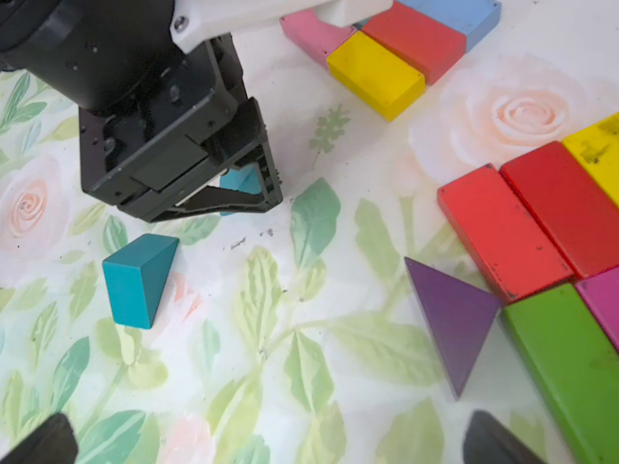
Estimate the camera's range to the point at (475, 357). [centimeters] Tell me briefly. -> Along the camera's viewing axis, the point at (475, 357) is 17.5cm out.
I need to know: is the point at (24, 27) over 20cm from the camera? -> Nope
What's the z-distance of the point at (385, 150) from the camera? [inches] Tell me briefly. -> From the lens, the point at (385, 150) is about 9.8in away.
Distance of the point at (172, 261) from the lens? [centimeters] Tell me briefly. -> The point at (172, 261) appears at a camera distance of 26.1cm.
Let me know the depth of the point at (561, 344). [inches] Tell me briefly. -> From where the picture was taken, the point at (561, 344) is about 7.1in away.
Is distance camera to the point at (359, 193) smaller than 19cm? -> Nope
